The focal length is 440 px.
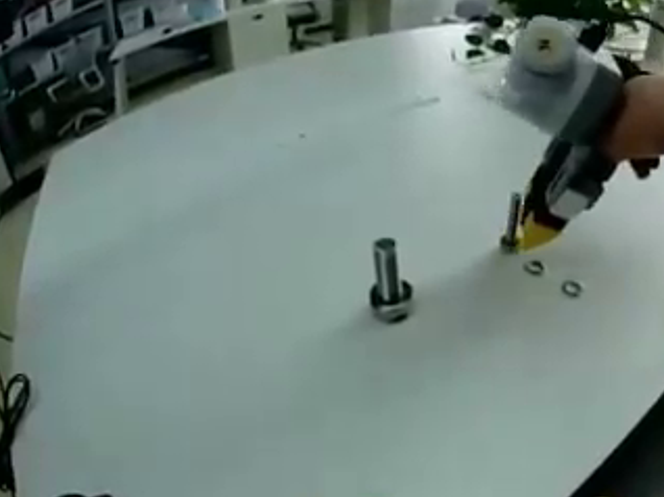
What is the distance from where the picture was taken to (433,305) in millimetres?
361

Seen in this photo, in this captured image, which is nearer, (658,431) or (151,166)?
(658,431)

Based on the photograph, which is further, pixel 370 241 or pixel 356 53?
pixel 356 53

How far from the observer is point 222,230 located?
0.51 metres

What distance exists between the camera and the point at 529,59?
0.779ft

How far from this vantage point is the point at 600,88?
0.23m

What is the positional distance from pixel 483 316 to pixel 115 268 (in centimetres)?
42.5

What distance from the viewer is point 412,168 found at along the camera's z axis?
0.55m

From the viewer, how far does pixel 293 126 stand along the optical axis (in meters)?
0.72

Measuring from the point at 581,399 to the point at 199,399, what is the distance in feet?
0.96

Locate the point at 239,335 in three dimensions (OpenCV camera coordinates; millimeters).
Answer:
(-83, 71, 375)

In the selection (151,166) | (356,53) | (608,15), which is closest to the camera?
(151,166)

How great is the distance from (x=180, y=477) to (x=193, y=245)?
0.896 feet

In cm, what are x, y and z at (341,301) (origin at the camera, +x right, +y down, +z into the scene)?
(0.8, 4.6, 38.4)

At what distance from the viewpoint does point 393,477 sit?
9.94 inches

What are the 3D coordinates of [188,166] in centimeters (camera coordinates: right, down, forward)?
(-23.5, -13.2, 67.7)

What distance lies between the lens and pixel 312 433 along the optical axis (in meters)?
0.29

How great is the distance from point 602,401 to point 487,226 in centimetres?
22.3

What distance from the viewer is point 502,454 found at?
0.25 meters

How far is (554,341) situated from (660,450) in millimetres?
122

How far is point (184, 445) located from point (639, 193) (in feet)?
1.84

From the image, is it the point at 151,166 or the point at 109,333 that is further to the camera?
the point at 151,166

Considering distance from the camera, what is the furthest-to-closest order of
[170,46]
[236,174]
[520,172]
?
[170,46] > [236,174] > [520,172]
